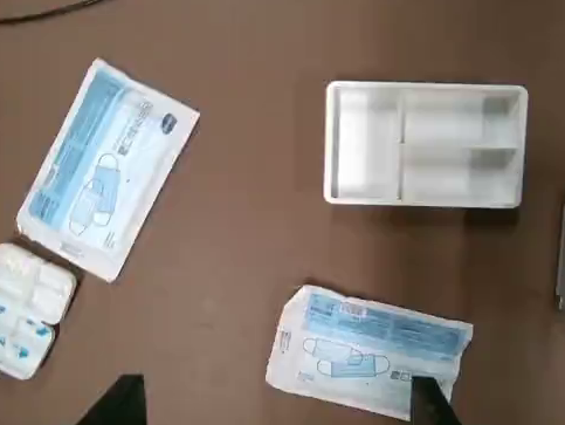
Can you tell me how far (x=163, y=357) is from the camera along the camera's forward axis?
59.8 cm

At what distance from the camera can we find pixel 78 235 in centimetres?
59.4

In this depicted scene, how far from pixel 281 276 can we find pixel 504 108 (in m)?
0.351

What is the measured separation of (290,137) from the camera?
0.578m

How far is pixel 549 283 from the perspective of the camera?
1.837 ft

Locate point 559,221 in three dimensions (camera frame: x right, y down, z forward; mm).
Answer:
(352, 12, 557)

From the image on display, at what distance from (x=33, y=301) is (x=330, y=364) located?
395 millimetres

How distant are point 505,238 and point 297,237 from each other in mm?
266

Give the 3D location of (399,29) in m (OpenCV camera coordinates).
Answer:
(0.145, -0.226, 0.565)

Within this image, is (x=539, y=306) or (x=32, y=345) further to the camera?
(x=32, y=345)

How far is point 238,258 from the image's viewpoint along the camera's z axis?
1.928ft

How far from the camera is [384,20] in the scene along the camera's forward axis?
0.566 meters

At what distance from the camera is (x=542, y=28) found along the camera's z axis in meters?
0.552

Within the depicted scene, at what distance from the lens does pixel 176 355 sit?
597 millimetres

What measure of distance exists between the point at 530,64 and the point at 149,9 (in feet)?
1.572

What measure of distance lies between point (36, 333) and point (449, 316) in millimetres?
541

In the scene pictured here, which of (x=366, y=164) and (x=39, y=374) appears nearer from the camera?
(x=366, y=164)

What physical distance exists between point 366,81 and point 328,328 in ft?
1.031

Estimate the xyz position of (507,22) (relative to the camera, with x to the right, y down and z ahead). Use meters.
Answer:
(0.277, -0.234, 0.555)

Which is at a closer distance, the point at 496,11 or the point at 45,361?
the point at 496,11

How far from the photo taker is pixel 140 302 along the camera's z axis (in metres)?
0.598
